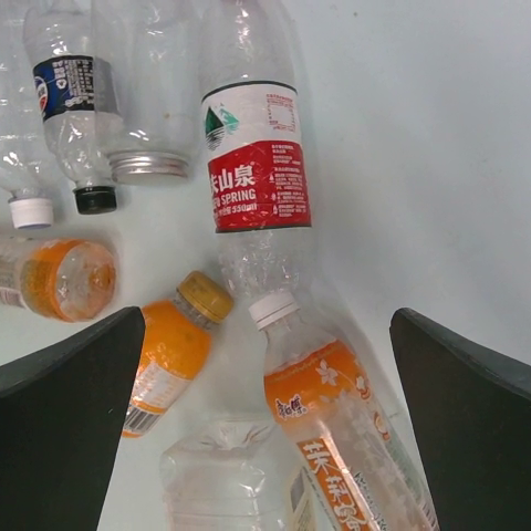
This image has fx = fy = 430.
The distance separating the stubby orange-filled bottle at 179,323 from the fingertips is 153 millimetres.
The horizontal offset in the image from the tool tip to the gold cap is 46 millimetres to the left.
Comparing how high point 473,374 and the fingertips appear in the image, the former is lower.
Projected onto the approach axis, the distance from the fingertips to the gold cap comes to 93 millimetres.
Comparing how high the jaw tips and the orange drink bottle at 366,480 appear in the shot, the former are higher.
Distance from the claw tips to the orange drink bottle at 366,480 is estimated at 144 millimetres.
